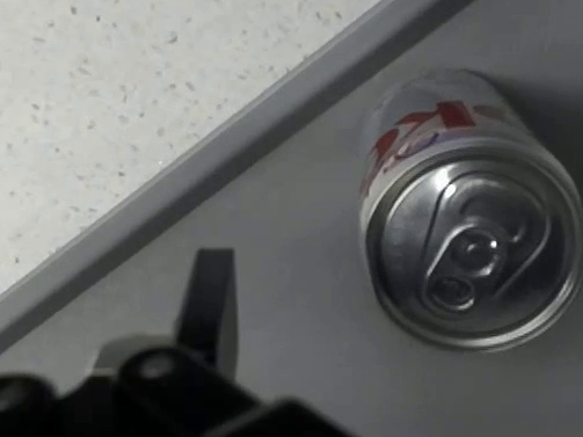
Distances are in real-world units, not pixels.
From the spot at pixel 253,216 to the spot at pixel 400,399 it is 95 mm.
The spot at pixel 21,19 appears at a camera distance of 302 mm.
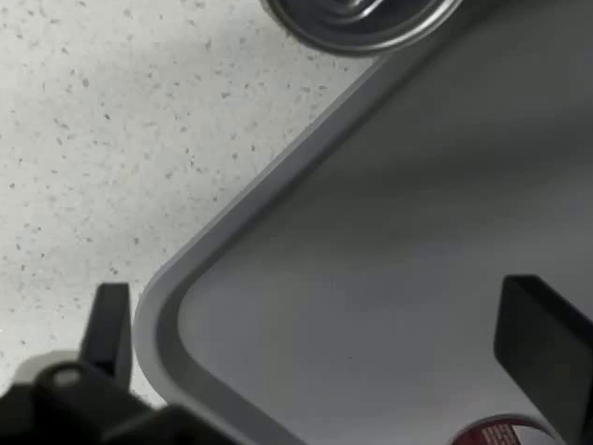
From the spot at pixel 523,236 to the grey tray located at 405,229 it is 52 mm.
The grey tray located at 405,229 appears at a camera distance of 318 mm.
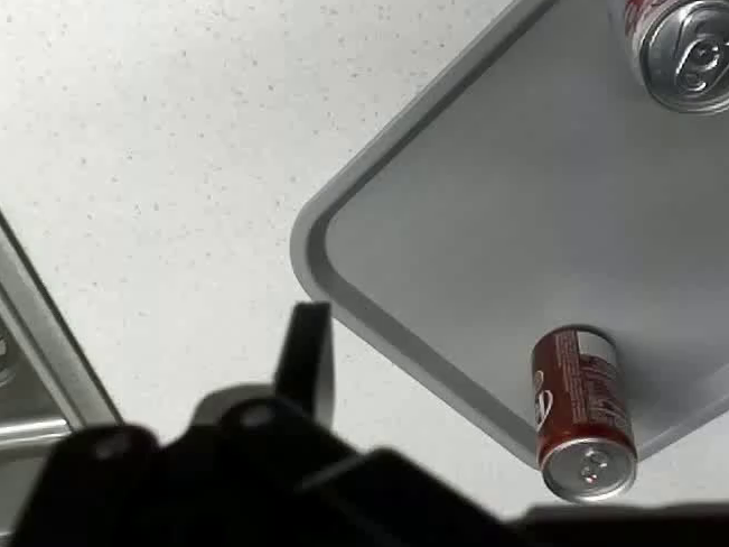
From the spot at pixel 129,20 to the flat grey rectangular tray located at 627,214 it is 314 mm.
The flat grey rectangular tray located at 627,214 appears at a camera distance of 490 mm.
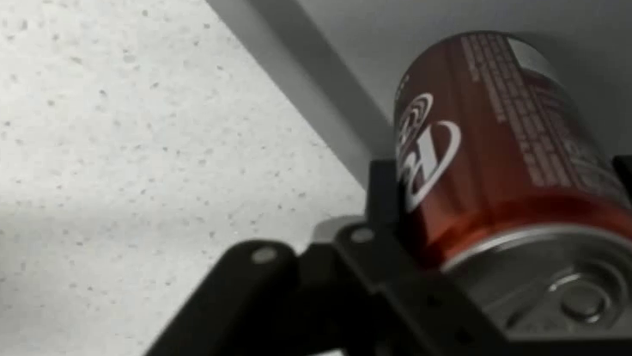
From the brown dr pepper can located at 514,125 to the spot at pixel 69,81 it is 168 mm.
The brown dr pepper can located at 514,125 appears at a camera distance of 142 mm.
